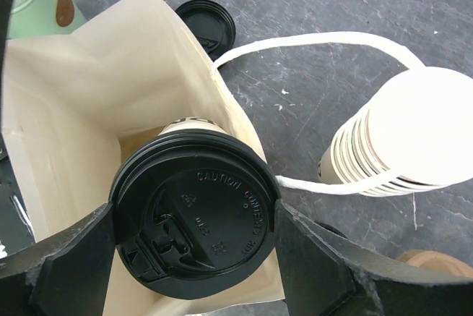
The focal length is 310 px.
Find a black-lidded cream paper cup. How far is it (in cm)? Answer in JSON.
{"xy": [193, 223], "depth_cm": 14.9}
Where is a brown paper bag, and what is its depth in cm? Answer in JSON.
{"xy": [82, 109], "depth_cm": 28.6}
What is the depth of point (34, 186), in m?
0.204
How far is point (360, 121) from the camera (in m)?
0.254
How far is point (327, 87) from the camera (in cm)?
45.2
